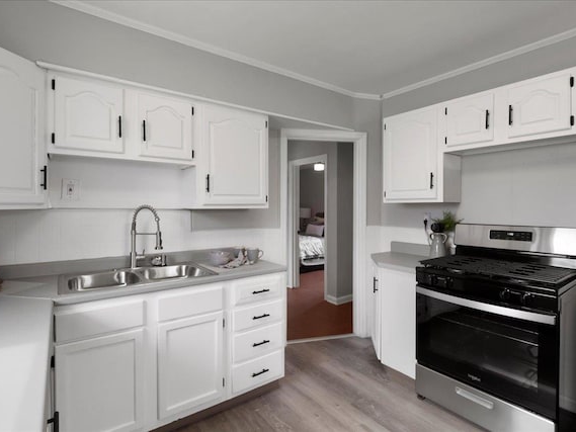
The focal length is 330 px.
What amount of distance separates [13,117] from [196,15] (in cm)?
114

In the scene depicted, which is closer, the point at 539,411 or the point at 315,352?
the point at 539,411

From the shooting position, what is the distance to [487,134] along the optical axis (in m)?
2.24

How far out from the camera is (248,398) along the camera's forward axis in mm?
2262

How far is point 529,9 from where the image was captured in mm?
1912

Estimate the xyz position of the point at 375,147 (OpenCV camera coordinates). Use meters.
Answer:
(0.87, -0.69, 3.32)

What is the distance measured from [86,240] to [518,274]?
2571mm

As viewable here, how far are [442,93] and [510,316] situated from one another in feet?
6.22

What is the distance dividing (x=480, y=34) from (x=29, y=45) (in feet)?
8.83

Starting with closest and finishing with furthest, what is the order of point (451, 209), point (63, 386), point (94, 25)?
1. point (63, 386)
2. point (94, 25)
3. point (451, 209)

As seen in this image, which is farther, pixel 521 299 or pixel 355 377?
pixel 355 377

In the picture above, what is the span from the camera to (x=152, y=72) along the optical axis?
82.7 inches

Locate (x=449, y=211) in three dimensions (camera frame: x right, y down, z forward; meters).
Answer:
(1.35, -0.03, 2.78)

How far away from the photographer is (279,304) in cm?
235

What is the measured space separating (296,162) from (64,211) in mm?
3283

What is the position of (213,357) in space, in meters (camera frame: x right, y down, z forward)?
(-0.46, 0.87, 2.00)

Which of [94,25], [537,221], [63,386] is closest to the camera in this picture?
[63,386]

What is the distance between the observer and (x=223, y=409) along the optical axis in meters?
2.14

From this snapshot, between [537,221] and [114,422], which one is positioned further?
[537,221]

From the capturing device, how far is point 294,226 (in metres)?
4.77

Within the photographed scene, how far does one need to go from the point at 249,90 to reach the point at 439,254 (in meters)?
1.97

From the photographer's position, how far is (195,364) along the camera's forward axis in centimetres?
194

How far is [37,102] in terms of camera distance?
5.37 ft
